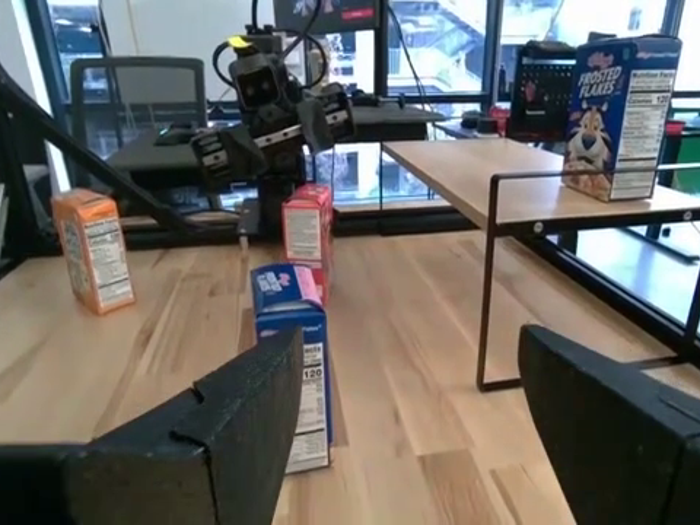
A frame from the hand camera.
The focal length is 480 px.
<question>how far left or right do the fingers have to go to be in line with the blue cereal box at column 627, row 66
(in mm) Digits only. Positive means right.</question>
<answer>178</answer>
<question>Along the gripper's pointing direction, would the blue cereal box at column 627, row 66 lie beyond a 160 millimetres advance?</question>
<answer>yes</answer>
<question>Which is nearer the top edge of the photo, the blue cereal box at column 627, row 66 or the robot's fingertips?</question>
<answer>the blue cereal box at column 627, row 66</answer>
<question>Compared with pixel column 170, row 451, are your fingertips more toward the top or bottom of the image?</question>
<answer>top</answer>
